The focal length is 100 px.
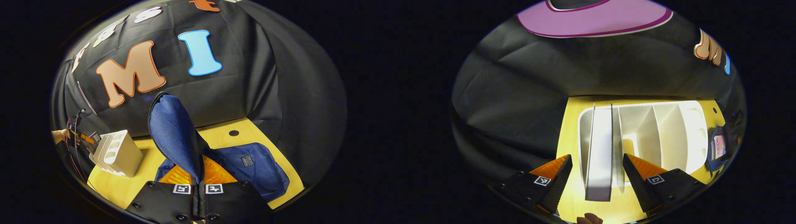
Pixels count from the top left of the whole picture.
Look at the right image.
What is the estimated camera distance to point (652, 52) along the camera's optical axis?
0.504ft

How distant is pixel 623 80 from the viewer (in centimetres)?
26.8

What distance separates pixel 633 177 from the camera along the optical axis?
0.085 m

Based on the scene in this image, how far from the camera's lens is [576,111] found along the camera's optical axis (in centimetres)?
39.5

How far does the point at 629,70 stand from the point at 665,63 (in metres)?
0.105

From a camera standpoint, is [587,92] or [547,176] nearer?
[547,176]

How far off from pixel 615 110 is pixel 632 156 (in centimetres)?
12.2

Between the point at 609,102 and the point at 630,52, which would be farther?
the point at 609,102

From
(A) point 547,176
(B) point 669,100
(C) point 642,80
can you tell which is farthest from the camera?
(B) point 669,100

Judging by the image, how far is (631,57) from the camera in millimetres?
181

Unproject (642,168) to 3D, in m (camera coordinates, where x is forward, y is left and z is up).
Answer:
(0.086, -0.051, -0.071)

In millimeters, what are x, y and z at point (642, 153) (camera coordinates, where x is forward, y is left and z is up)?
(273, -148, -148)

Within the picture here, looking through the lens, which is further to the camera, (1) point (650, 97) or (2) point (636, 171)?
(1) point (650, 97)

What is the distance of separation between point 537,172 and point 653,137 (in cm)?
23.8

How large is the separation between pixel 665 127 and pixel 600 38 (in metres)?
0.328

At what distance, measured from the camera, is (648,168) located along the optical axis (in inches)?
3.20

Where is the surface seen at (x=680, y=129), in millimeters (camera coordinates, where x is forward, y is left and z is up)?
(187, -221, -49)

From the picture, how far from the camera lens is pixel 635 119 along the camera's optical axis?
0.250 m

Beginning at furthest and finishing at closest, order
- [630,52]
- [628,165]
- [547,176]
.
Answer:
1. [630,52]
2. [628,165]
3. [547,176]

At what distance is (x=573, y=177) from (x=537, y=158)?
0.988 feet

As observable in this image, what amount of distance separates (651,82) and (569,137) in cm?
35.0

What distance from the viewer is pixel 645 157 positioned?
24.3 centimetres

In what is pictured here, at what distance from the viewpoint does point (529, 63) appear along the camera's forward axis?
7.21 inches
